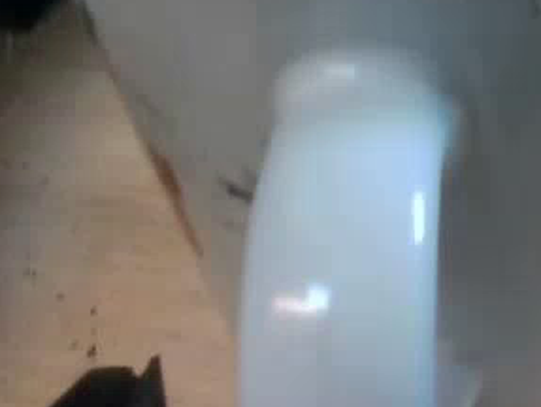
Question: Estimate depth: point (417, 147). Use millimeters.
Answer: Approximately 101 mm.

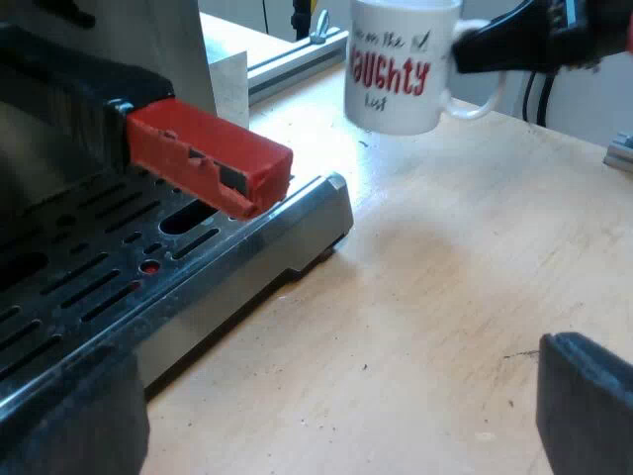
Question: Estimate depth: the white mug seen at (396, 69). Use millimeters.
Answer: Approximately 411 mm.

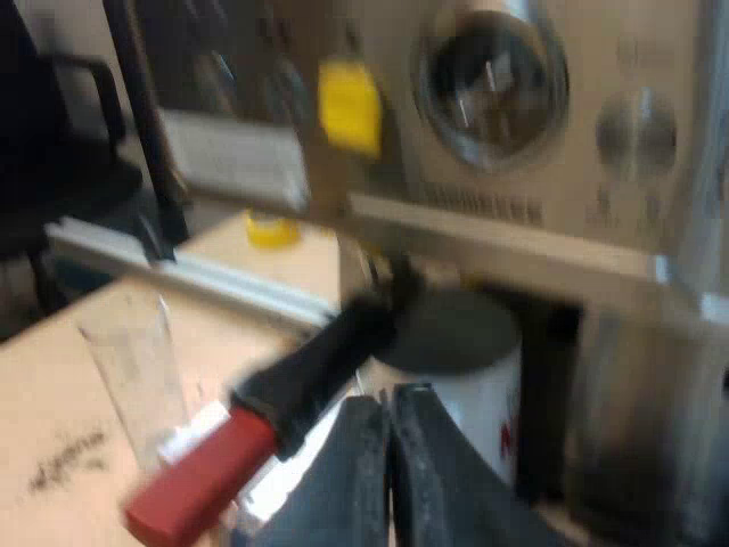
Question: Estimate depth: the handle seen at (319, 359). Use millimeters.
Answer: Approximately 257 mm.

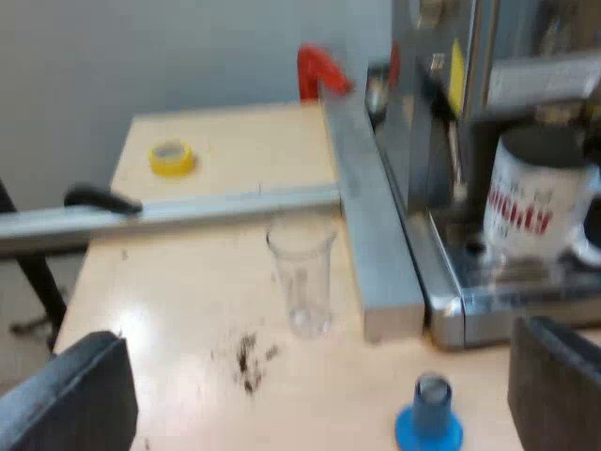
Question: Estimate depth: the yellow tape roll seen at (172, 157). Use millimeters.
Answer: Approximately 722 mm.

